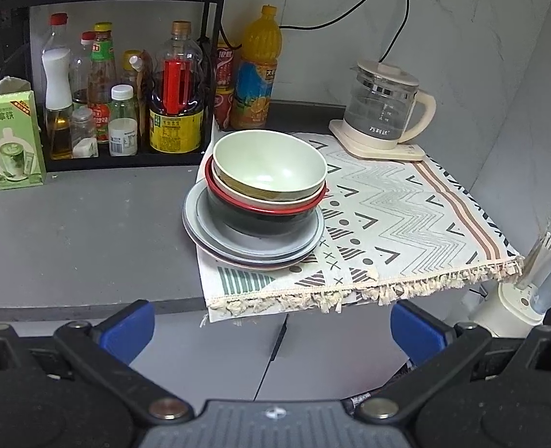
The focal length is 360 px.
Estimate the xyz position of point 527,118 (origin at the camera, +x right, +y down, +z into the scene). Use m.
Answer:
(0.932, -0.385, 1.056)

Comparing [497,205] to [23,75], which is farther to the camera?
[497,205]

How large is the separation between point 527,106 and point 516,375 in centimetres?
139.3

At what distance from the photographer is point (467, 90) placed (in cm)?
100.2

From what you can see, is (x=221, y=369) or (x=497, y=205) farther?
(x=497, y=205)

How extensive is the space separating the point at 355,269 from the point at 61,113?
55.3cm

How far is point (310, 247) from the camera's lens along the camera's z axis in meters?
0.484

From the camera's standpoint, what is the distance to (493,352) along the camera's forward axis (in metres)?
0.081

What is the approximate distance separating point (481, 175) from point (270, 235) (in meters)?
1.219

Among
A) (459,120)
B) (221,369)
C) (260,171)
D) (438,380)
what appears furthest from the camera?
(459,120)

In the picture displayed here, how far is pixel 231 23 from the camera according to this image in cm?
68.5

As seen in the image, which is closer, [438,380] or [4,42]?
[438,380]

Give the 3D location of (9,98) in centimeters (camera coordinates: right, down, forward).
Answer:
(-40.4, -18.7, 41.4)

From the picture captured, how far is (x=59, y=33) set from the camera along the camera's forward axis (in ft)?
1.692

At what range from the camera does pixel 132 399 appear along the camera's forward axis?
62mm

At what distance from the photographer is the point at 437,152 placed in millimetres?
1154

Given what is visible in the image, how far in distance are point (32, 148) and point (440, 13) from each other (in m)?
1.007

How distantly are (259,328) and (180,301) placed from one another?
16.9 cm

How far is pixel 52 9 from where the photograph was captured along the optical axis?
0.516 metres

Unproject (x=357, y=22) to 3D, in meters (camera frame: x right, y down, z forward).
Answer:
(0.199, -0.485, 0.757)

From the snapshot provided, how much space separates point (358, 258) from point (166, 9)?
59.8 cm

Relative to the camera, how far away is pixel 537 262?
87.2 cm

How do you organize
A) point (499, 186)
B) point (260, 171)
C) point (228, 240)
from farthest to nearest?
point (499, 186), point (260, 171), point (228, 240)
